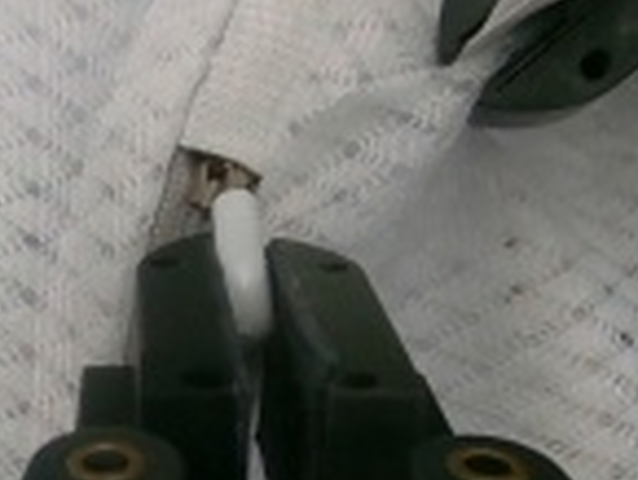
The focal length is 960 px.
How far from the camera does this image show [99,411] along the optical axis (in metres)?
0.086

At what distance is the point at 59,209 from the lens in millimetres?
144

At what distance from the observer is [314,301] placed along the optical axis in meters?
0.096

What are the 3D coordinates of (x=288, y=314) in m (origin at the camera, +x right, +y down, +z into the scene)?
(-0.003, 0.008, 0.096)

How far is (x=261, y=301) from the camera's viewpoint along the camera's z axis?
103 mm

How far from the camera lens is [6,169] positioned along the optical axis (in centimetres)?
14.3

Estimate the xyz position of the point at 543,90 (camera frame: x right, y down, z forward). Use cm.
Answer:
(2.5, -1.7, 11.5)

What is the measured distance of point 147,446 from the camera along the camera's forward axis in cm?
7.5

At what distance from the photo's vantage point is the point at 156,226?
14.0cm

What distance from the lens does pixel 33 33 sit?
5.79 inches

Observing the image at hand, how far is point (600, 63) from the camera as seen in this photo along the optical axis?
115 mm

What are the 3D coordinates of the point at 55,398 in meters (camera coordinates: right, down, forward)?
(-0.038, 0.023, 0.133)
